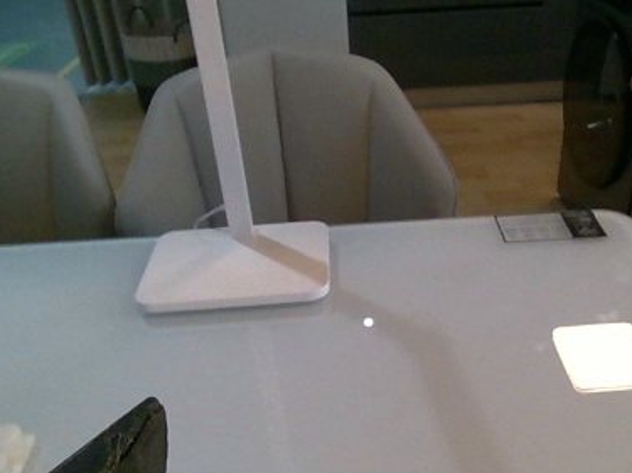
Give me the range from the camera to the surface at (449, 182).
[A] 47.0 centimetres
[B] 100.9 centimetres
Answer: [B] 100.9 centimetres
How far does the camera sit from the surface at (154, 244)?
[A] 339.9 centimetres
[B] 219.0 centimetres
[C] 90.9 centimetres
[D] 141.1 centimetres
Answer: [C] 90.9 centimetres
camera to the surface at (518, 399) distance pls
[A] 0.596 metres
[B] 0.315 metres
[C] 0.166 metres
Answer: [A] 0.596 metres
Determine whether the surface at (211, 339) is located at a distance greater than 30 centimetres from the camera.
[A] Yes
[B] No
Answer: [A] Yes
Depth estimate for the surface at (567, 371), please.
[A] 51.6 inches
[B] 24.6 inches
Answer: [B] 24.6 inches
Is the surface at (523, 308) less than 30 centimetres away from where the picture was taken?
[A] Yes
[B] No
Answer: [B] No
